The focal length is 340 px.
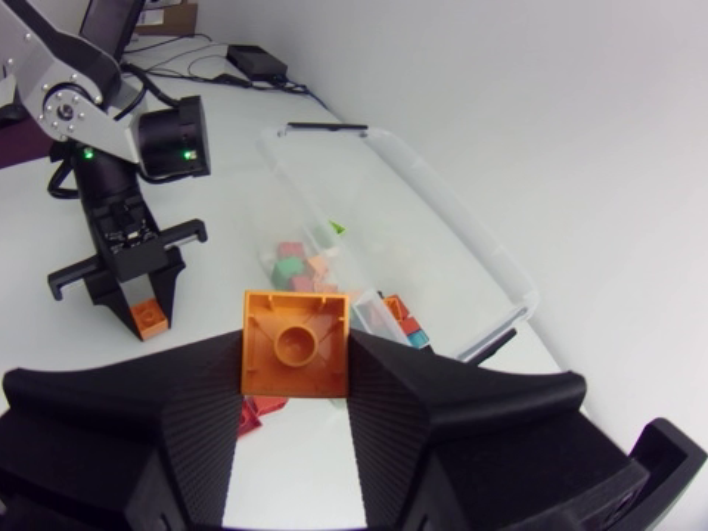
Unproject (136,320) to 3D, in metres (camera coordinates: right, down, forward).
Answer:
(-0.212, 0.058, 0.279)

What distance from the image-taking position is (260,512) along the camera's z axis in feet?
0.778

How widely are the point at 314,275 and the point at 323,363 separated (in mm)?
207

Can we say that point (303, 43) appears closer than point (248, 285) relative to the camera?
No

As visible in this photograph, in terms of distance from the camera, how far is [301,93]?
2.846ft

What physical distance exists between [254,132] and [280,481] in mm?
634

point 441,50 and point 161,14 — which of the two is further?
point 161,14

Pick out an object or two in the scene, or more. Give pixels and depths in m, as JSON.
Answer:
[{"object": "orange duplo brick", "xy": [294, 342], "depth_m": 0.100}]

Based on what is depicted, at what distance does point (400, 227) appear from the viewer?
421 mm

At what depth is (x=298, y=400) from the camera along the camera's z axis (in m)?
0.327

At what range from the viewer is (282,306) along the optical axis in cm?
10.4

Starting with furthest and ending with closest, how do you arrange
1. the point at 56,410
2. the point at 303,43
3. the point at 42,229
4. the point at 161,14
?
the point at 161,14, the point at 303,43, the point at 42,229, the point at 56,410

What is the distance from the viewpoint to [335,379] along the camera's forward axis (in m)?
0.096

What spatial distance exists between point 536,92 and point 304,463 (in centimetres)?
61.0

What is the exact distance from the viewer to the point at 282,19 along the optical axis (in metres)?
0.899

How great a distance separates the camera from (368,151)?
0.411 metres

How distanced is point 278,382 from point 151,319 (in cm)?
26.8

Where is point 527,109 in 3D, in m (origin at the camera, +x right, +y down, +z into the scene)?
(0.303, -0.252, 0.469)
